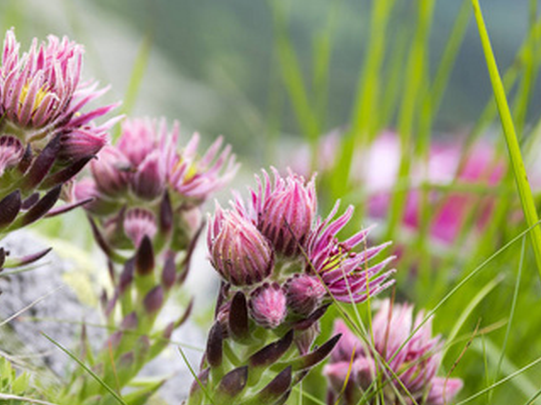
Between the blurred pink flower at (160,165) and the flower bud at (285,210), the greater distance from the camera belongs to the blurred pink flower.
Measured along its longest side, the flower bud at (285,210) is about 2.0cm.
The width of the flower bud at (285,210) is 1.4cm.
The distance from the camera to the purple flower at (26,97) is 28.4cm.
